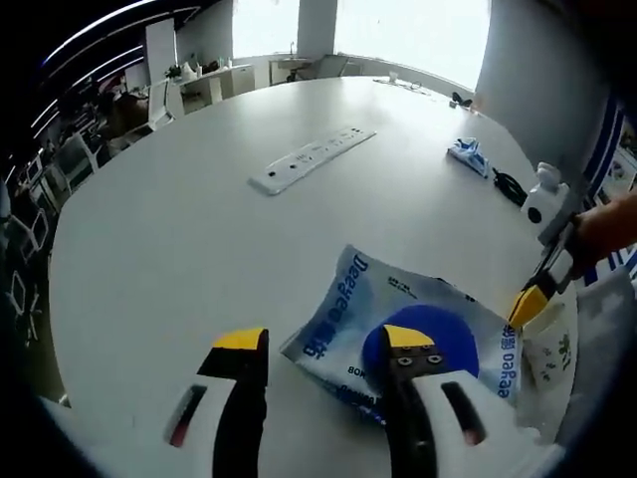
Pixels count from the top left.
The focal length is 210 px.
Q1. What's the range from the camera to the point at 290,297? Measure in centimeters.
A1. It's roughly 17.2 cm from the lens.

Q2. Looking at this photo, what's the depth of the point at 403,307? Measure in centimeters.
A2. I'd estimate 16.1 cm.

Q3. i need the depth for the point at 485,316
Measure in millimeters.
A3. The point at 485,316 sits about 152 mm away.

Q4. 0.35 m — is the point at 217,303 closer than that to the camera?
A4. yep

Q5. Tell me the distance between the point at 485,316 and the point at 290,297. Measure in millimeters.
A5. Just about 193 mm.

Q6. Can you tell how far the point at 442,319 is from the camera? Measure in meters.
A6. About 0.152 m from the camera.

